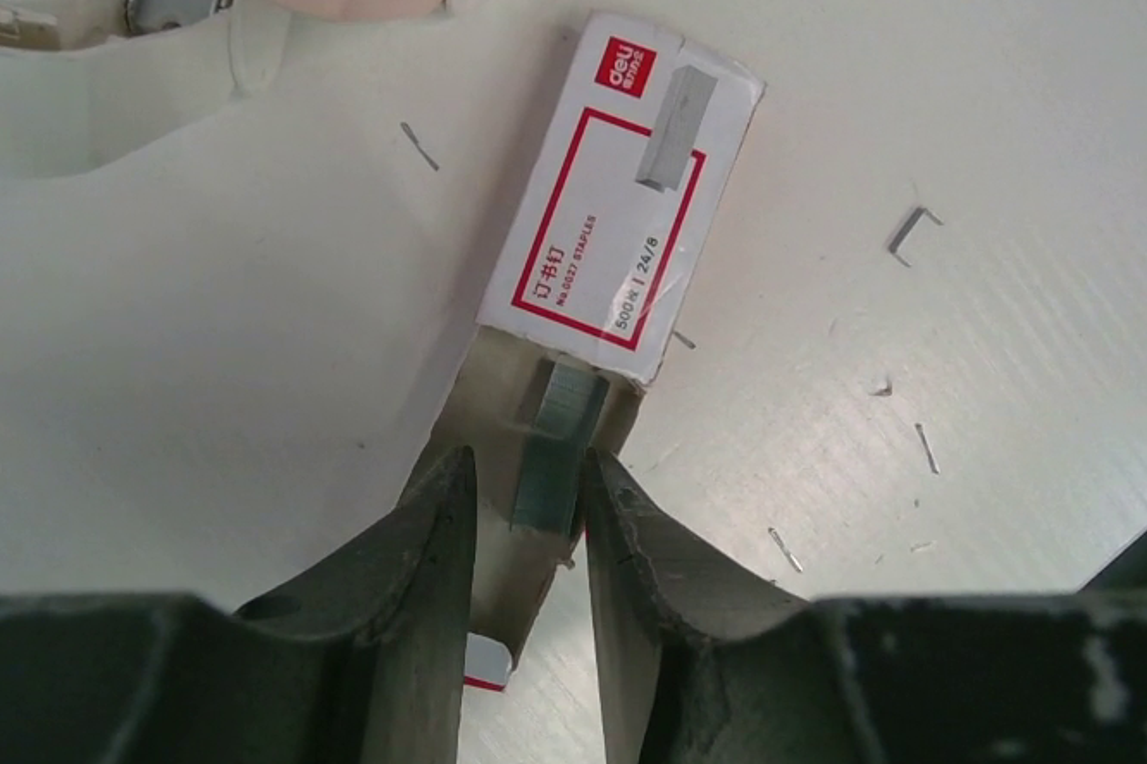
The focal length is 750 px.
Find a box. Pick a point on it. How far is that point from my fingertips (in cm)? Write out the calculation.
Where the fingertips would meet: pixel (529, 468), depth ≈ 14.9 cm
Box: pixel (658, 100), depth ≈ 14.7 cm
Ahead = object depth − fingertip depth = 14.7 − 14.9 = -0.2 cm
Right of the fingertips ≈ 2.6 cm
Down from the fingertips ≈ -7.3 cm
Total distance = √(ahead² + right² + down²) = √((-0.2)² + 2.6² + (-7.3)²) = 7.8 cm
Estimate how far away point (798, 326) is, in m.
0.167
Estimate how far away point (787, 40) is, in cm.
16.4
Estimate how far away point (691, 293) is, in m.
0.164
